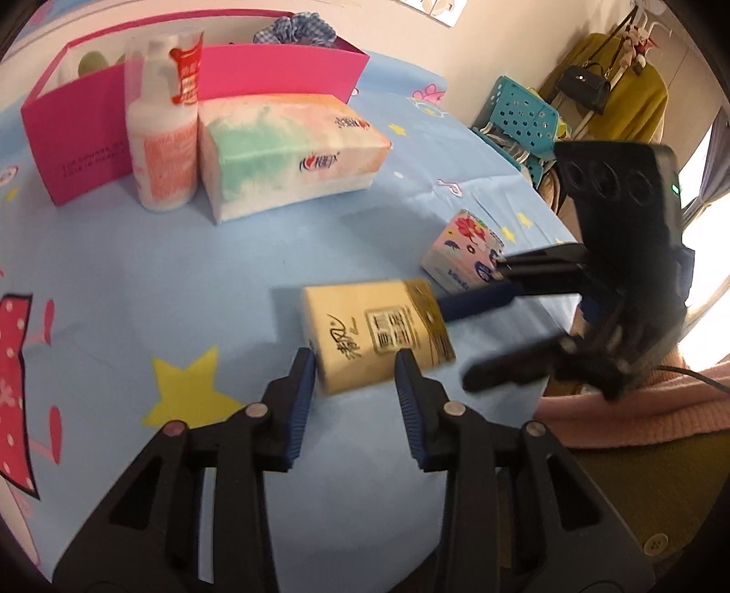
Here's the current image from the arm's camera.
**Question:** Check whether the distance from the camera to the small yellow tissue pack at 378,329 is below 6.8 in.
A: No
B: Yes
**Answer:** B

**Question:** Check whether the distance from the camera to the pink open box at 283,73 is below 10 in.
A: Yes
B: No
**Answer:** A

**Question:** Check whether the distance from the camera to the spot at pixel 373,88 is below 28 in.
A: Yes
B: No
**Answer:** A

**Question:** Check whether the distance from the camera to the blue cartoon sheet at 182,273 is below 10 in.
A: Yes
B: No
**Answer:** A

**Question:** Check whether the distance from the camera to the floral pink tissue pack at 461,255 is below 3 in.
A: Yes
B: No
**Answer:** B

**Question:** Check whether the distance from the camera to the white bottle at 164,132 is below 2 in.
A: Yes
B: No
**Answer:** B

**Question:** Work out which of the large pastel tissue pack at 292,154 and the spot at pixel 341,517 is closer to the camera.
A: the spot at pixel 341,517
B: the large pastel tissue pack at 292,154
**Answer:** A

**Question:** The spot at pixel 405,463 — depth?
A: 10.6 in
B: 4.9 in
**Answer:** B

